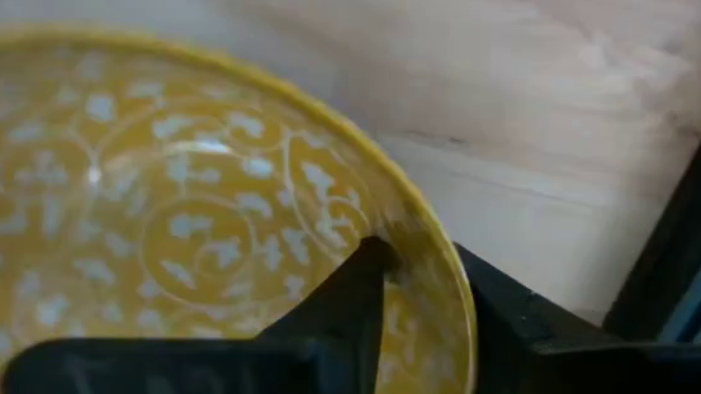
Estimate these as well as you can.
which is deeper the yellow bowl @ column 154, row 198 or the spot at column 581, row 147 the spot at column 581, row 147
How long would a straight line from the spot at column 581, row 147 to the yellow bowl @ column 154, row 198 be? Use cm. 13.4cm
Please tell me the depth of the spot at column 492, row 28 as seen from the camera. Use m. 0.120m
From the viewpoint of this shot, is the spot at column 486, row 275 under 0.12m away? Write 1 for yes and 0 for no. 1
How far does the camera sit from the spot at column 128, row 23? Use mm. 114mm
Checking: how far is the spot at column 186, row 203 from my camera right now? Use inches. 4.5in
